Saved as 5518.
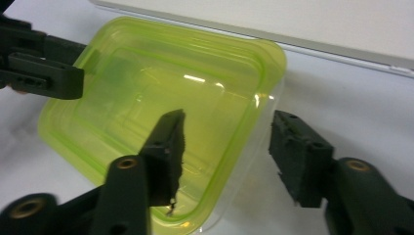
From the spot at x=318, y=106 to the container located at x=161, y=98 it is 0.124 m.
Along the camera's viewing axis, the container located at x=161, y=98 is 0.188 m out.
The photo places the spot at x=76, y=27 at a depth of 0.285 m.
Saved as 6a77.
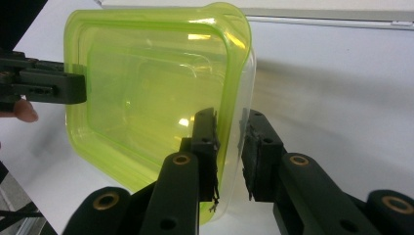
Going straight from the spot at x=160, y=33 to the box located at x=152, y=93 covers 0.045 m.
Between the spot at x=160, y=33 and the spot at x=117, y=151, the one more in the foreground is the spot at x=160, y=33.
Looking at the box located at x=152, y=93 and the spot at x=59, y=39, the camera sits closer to the box located at x=152, y=93.
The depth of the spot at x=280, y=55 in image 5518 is 0.161 m.
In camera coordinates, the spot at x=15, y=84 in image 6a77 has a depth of 0.156 m.
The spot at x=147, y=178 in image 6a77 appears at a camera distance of 0.163 m.
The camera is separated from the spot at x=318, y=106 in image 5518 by 0.144 m.
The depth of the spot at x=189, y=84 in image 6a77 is 0.148 m.
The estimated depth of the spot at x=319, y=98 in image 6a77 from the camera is 0.145 m.
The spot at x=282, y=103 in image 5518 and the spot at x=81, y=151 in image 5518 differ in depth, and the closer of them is the spot at x=282, y=103 in image 5518.
